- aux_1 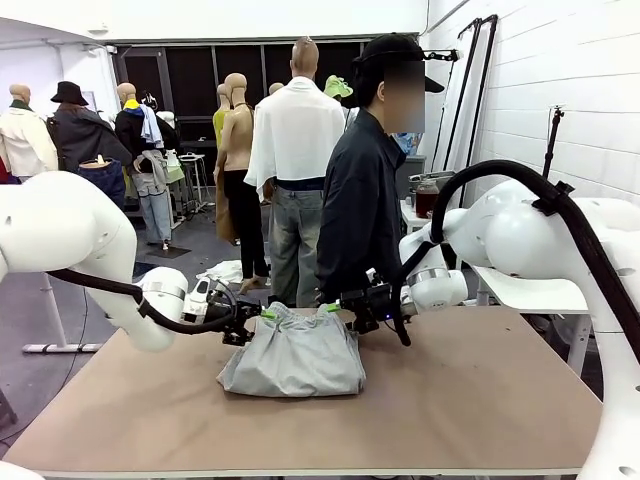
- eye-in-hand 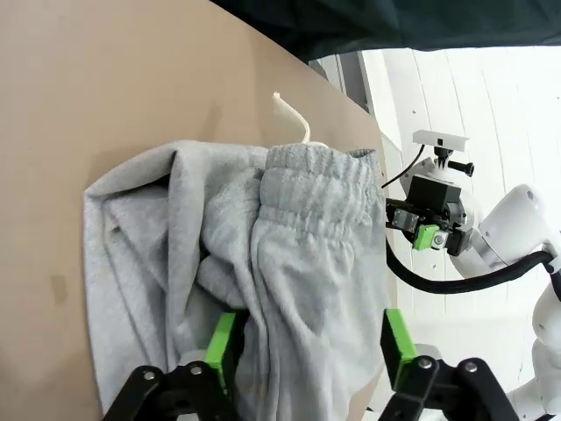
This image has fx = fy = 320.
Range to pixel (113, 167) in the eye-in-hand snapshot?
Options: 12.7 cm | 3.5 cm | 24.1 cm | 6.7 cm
12.7 cm
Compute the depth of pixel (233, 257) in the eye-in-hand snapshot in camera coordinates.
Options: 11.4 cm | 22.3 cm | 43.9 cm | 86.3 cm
11.4 cm
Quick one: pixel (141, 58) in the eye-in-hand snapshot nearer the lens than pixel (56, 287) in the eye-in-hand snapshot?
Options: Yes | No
No
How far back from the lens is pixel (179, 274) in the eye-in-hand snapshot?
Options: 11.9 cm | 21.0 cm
11.9 cm
